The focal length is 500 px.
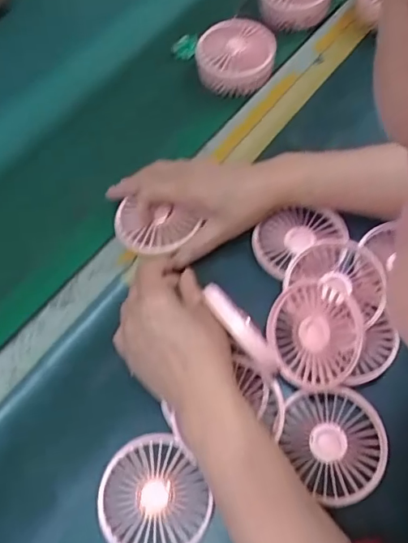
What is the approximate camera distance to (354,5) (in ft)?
2.08

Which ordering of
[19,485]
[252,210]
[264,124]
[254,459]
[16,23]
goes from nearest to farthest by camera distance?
[254,459]
[19,485]
[252,210]
[264,124]
[16,23]

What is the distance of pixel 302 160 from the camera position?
471mm

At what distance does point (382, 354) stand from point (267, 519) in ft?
0.56

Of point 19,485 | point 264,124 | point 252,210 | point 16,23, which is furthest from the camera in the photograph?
point 16,23

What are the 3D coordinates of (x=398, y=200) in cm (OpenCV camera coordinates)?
(18.5, -6.8, 47.3)

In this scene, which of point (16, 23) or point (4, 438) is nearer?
point (4, 438)

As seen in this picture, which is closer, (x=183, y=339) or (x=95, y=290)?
(x=183, y=339)

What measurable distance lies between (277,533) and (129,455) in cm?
13.0

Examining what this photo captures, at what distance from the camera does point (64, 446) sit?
421mm

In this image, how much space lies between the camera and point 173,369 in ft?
1.25

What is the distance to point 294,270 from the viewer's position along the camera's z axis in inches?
18.18

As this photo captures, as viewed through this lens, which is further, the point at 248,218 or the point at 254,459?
the point at 248,218

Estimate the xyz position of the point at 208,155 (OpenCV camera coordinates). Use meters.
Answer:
(0.005, -0.124, 0.536)

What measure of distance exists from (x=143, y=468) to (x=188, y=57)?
47.7cm

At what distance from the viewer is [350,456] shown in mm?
399

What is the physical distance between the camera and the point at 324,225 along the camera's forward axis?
1.622ft

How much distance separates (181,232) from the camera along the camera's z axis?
0.49 m

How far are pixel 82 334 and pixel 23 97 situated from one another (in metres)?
0.35

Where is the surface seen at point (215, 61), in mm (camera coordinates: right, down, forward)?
(13, -235, 563)

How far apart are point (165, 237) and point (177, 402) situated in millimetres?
175

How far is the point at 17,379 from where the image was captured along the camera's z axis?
17.65 inches

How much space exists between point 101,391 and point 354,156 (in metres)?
0.32
